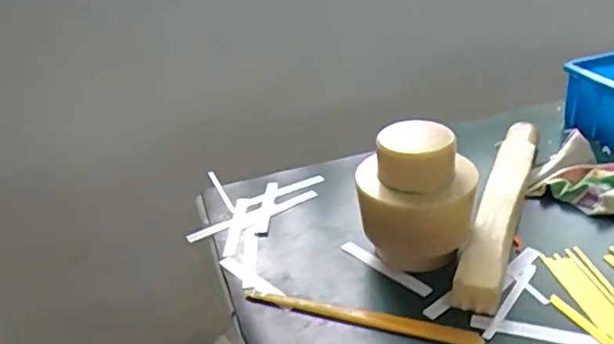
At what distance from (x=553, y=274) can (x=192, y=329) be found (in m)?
0.925

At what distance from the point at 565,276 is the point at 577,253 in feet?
0.135

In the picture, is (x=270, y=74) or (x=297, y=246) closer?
(x=297, y=246)

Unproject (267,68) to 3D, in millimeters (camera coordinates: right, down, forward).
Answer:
(-73, -192, 1102)

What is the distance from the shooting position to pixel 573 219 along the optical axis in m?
0.655

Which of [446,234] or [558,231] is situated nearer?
[446,234]

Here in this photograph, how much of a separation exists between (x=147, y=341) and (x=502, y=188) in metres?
0.938

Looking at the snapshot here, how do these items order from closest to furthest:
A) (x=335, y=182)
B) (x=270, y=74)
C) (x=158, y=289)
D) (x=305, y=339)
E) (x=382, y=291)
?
1. (x=305, y=339)
2. (x=382, y=291)
3. (x=335, y=182)
4. (x=270, y=74)
5. (x=158, y=289)

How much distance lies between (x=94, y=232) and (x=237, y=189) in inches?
22.12

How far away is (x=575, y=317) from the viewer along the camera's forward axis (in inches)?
19.82

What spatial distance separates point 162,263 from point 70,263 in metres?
0.184

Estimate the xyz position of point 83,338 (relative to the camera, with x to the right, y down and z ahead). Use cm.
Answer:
(-47.8, 35.8, 127.5)

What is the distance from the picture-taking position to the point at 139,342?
4.271 feet

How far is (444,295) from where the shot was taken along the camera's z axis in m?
0.534

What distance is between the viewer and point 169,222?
1182mm

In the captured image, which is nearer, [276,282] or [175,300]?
[276,282]

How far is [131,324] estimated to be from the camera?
1.280 metres

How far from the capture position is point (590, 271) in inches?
21.86

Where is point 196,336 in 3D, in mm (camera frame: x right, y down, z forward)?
(-245, 364, 1316)

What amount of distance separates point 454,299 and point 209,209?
33.8 cm

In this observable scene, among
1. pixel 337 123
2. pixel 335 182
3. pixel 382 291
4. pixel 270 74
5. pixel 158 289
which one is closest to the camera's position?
pixel 382 291

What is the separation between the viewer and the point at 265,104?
121.5cm

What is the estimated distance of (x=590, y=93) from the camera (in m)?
0.753
